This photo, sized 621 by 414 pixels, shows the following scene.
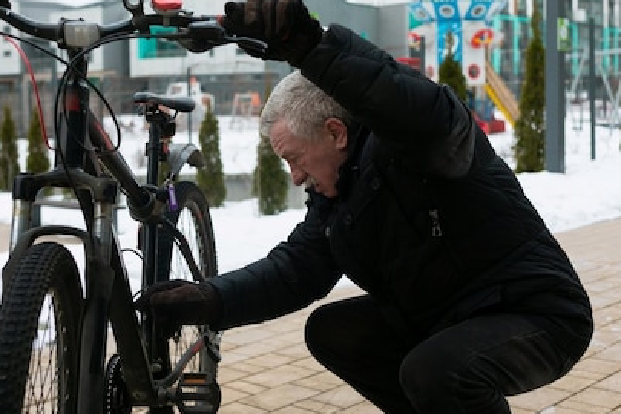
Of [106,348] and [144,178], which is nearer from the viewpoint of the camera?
[106,348]

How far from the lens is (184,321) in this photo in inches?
99.0

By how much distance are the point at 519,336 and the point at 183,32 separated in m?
1.04

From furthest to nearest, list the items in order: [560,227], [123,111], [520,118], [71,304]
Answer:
[123,111] > [520,118] > [560,227] > [71,304]

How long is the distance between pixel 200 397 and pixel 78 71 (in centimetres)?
108

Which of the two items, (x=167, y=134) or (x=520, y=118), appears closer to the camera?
(x=167, y=134)

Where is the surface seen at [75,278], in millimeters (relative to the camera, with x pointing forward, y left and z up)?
(2141, 497, -151)

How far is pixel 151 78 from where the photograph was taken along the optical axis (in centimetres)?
3173

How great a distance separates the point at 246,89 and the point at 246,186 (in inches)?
247

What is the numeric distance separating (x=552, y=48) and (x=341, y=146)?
1077cm

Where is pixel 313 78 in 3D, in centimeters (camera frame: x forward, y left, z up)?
(208, -1, 26)

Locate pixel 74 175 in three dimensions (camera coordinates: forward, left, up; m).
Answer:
(2.15, 0.50, 0.07)

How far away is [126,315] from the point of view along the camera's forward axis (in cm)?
237

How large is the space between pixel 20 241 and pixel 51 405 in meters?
0.35

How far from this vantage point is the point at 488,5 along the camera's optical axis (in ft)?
79.0

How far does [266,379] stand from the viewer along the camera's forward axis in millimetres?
4198

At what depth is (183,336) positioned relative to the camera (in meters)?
3.09

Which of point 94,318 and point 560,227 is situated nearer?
point 94,318

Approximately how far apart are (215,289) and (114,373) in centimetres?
33

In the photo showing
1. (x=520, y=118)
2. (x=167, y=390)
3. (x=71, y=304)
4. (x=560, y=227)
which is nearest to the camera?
(x=71, y=304)

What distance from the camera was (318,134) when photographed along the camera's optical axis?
2416 millimetres

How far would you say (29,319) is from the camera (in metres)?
1.83

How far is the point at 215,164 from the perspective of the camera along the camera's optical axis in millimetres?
13448
